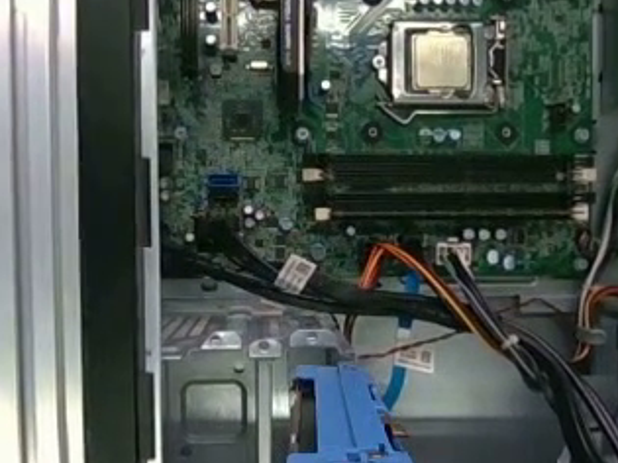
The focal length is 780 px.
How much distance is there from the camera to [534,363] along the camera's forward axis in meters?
0.38

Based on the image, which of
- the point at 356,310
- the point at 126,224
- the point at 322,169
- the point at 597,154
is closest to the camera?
the point at 126,224

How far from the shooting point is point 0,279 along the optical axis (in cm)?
44.0

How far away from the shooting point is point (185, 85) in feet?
1.40

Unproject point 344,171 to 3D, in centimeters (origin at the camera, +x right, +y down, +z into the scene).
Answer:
(1.9, -3.2, 42.6)

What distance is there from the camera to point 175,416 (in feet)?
1.45

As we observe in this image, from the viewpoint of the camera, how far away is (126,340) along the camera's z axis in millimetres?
270

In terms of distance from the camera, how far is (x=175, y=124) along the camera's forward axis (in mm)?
427

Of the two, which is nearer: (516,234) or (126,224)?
(126,224)

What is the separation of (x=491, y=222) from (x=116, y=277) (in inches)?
9.30

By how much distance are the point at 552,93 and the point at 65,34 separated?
0.28m

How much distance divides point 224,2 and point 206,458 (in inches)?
10.00

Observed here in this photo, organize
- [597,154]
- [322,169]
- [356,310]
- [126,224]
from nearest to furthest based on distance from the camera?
1. [126,224]
2. [356,310]
3. [322,169]
4. [597,154]

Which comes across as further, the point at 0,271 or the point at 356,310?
the point at 0,271

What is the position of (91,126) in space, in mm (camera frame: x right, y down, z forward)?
(-75, -36, 269)

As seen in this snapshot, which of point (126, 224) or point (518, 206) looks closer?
point (126, 224)

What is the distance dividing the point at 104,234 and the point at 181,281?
16.7 cm

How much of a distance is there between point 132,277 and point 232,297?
166 mm

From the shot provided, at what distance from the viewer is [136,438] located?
10.69 inches

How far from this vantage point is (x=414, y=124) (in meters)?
0.44

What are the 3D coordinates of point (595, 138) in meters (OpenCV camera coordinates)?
(0.162, -0.053, 0.444)

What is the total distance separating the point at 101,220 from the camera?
269 millimetres

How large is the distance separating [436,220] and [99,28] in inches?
8.85
